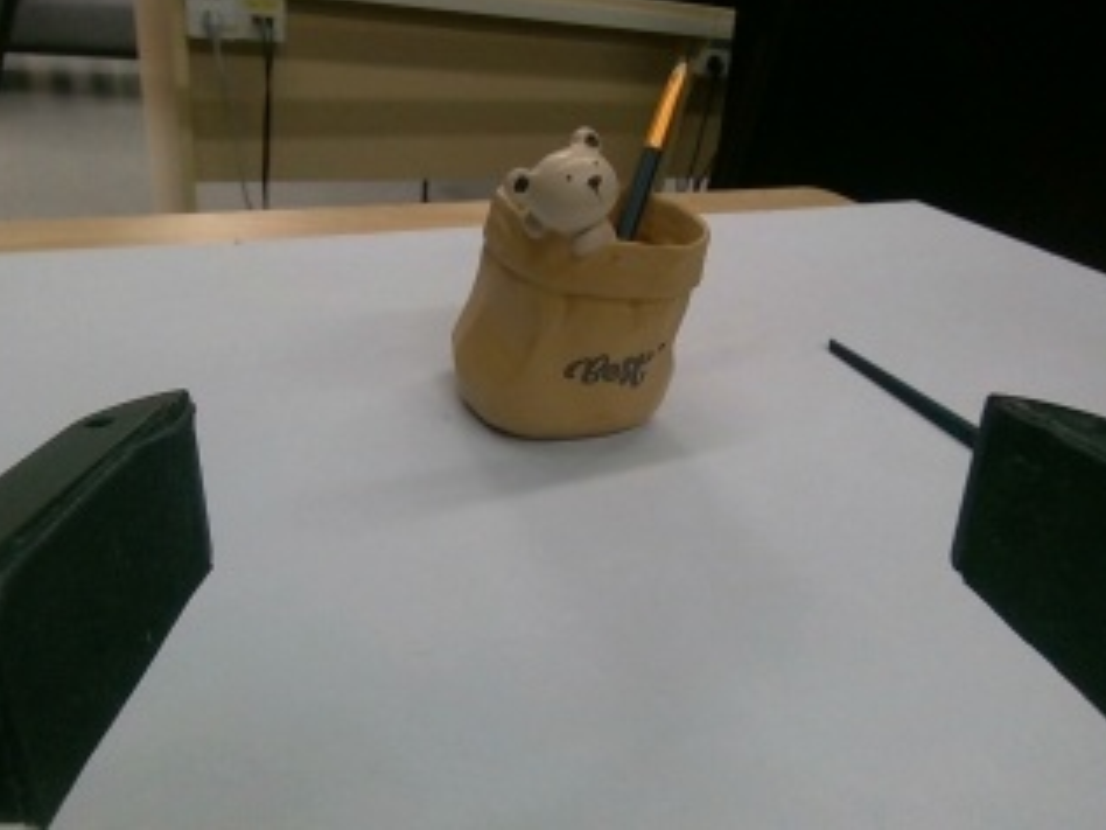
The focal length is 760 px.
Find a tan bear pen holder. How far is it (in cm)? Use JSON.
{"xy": [568, 320], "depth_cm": 25.0}
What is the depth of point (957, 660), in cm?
21.6
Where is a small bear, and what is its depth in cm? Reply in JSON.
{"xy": [565, 190], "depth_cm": 22.3}
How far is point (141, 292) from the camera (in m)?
0.333
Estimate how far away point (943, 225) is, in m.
0.611
